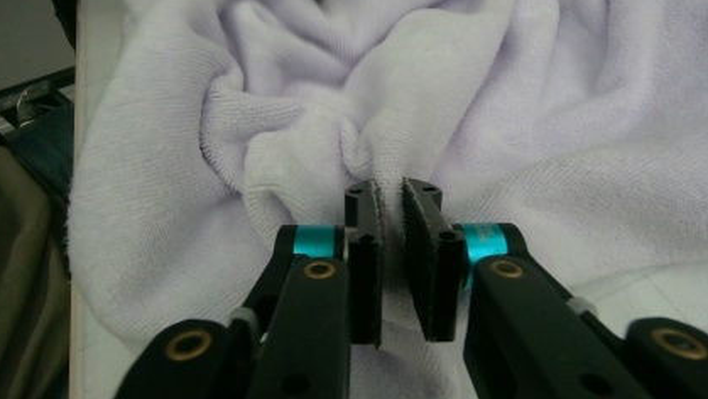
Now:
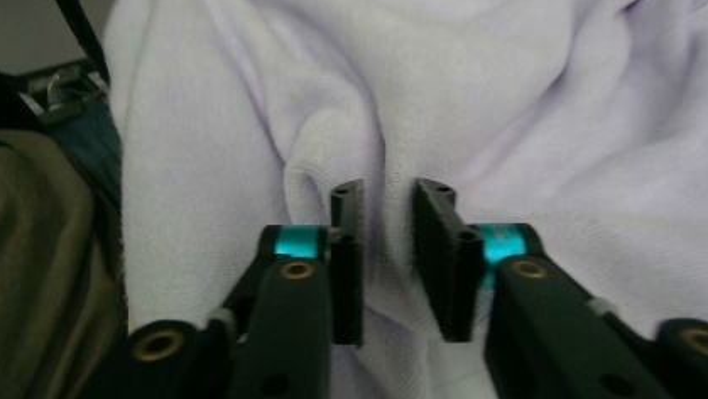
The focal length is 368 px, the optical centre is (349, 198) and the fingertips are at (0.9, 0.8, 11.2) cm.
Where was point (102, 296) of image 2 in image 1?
[61, 300]
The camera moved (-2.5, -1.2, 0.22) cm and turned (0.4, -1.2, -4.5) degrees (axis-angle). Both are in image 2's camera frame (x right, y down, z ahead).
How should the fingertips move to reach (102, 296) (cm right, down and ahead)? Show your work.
Same point in image 1: (61, 300)
Lens distortion: small
Corrected for the turn = (61, 300) rotated by (-0.4, 1.2, 4.5) degrees = (66, 279)
Shift in x = 66 - 102 = -36 px
Pixels from centre = 66 - 349 = -283 px
Depth = (focal length × move right - pixels from centre × move ahead) / shift = (368 × (-2.5) - (-283) × 0.22) / (-36) = (-920 - (-62.26)) / (-36) = -857.74 / (-36) = 23.8 cm
Right of the camera ≈ -16.2 cm
Down from the camera ≈ 6.4 cm
Offset = (right, down, depth) - fingertips = (-16.2, 6.4, 23.8) - (0.9, 0.8, 11.2) = (-17.1, 5.6, 12.6) cm
If I closed now, would that point be between the fingertips? no
